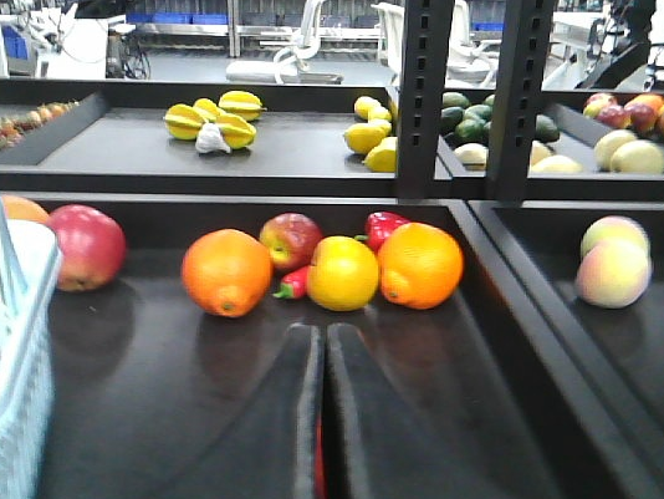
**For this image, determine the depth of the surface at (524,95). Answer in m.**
Roughly 0.79 m.

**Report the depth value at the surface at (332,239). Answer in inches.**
Estimated at 27 in.

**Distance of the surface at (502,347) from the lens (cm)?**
The depth is 60 cm.

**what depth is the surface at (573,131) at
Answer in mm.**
Maybe 1447 mm.

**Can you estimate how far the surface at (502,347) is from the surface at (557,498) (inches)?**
It comes to 6 in.

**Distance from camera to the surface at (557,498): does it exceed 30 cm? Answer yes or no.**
Yes.

